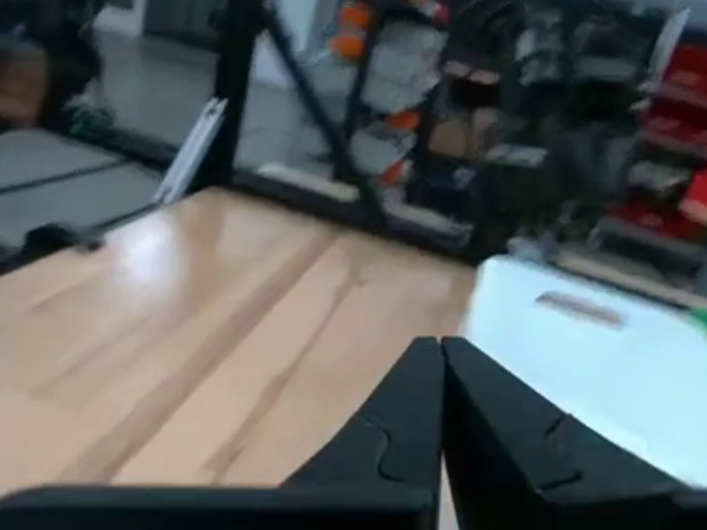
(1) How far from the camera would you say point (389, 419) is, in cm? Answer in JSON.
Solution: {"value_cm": 7.3}
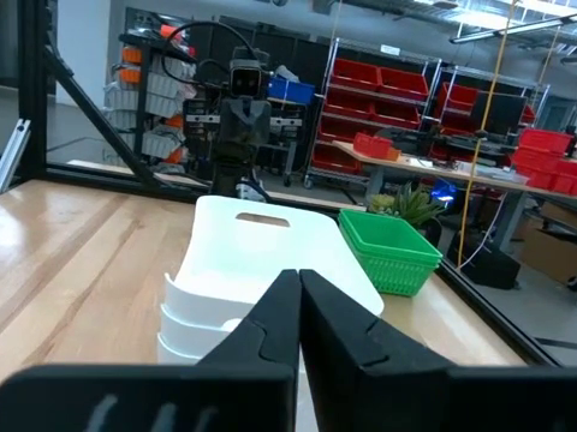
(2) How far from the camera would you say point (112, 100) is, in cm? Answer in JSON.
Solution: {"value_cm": 242.2}
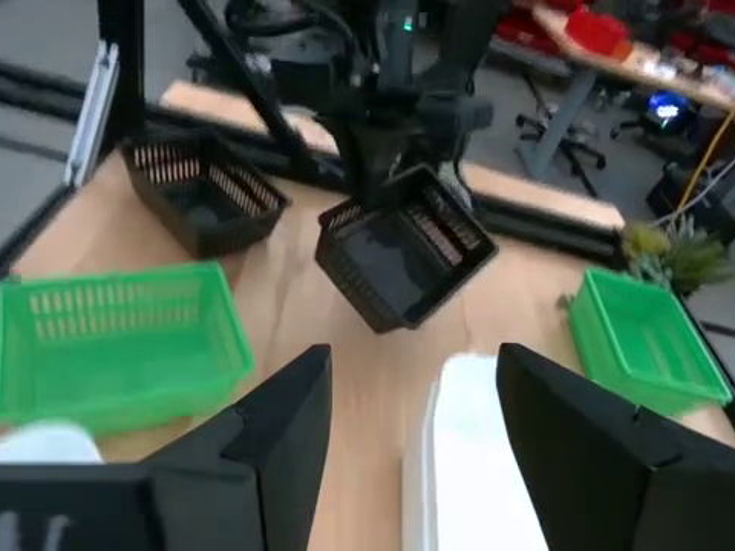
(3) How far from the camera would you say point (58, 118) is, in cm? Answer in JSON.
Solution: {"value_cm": 58.0}
